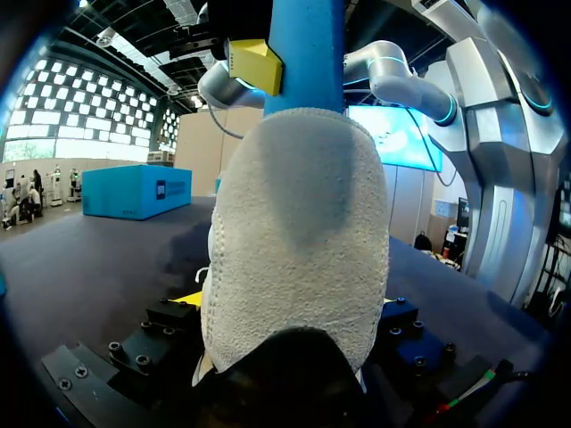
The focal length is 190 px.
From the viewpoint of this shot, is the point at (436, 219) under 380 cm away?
yes
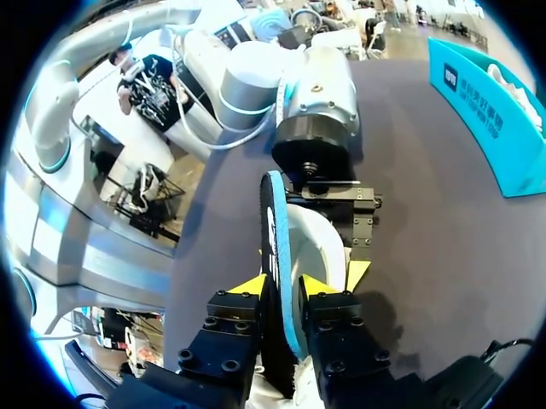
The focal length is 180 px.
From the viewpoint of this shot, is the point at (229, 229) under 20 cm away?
no
